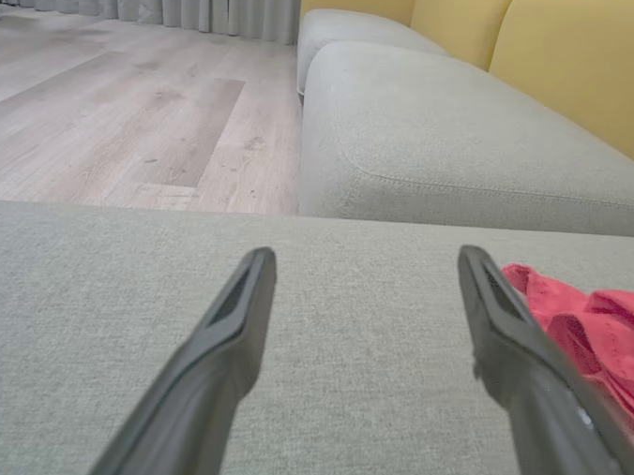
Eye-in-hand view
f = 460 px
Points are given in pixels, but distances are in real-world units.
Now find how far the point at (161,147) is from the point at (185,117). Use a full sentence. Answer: The distance from the point at (185,117) to the point at (161,147) is 29.8 centimeters.
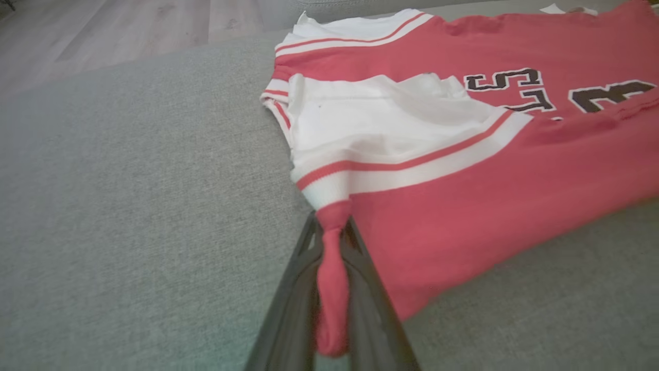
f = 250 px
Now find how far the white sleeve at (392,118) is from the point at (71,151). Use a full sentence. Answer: The distance from the point at (71,151) to the white sleeve at (392,118) is 22.7 centimeters.
